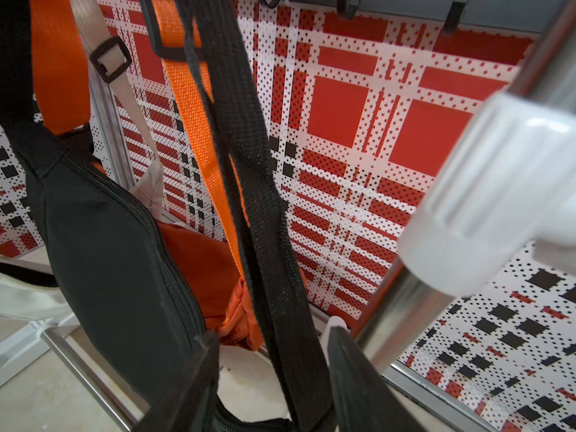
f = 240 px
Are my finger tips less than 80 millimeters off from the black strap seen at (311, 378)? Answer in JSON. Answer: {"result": true}
